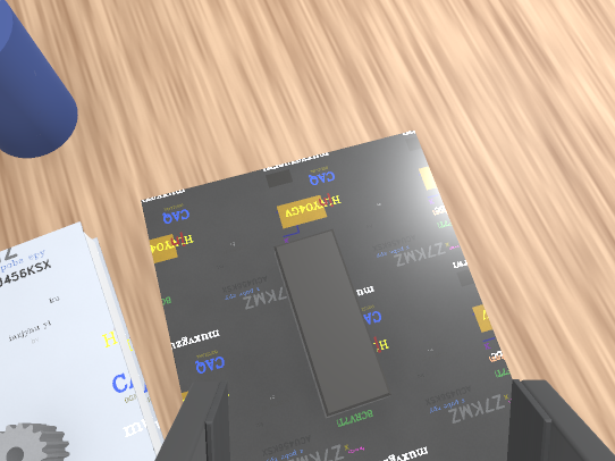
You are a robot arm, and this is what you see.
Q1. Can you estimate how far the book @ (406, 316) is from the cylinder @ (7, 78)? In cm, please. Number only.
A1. 20.1

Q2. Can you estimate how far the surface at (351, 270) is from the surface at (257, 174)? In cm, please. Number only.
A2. 6.7

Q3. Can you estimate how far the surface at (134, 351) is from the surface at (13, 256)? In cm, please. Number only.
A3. 6.8

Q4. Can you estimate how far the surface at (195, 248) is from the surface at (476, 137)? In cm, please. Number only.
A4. 15.5

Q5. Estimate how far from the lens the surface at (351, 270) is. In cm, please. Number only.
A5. 26.4

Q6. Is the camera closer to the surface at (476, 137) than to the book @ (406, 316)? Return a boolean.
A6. False

